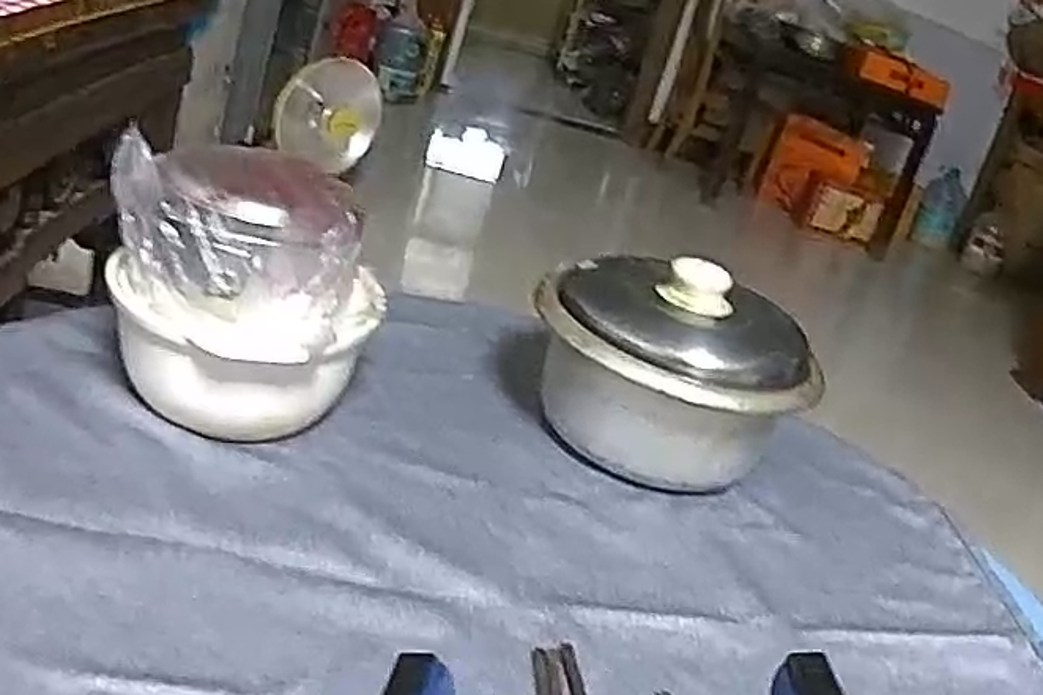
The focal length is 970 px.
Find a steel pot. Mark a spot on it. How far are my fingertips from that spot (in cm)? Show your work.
Where the fingertips would meet: at (601, 685), depth ~ 13.1 cm
Steel pot: at (670, 371), depth ~ 63.6 cm
Forward = object depth - fingertip depth = 63.6 - 13.1 = 50.5 cm
Right of the fingertips ~ 4.4 cm
Down from the fingertips ~ -7.5 cm
Straight-line distance = sqrt(forward**2 + right**2 + down**2) = sqrt(50.5**2 + 4.4**2 + (-7.5)**2) = 51.2 cm
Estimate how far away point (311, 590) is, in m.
0.490
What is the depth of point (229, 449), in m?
0.567
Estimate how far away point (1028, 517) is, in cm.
234.4
